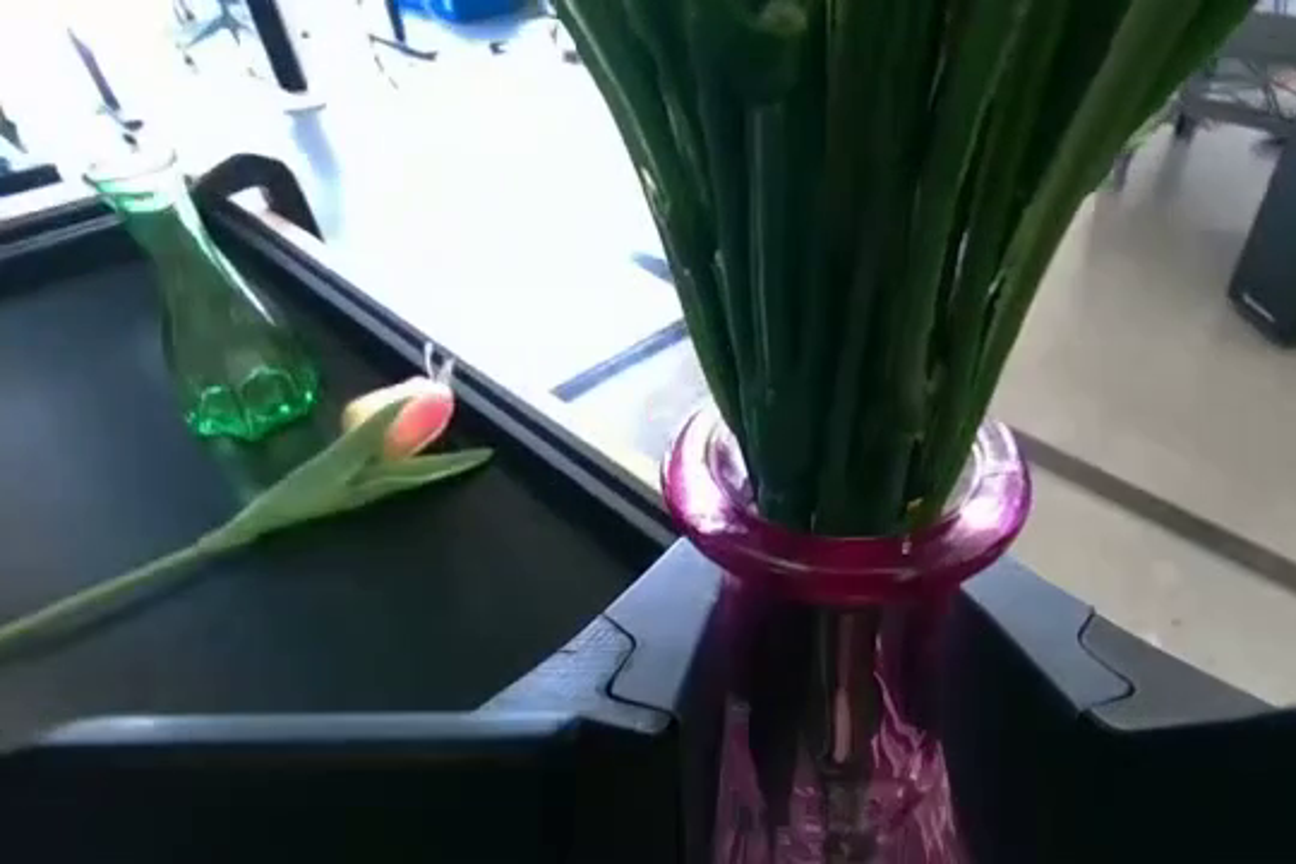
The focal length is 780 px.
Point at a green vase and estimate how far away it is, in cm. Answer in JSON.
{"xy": [243, 370], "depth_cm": 37.6}
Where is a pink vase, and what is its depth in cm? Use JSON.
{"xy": [834, 601], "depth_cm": 7.5}
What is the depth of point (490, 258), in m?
2.329
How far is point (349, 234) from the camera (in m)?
2.486
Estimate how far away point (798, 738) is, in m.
0.088
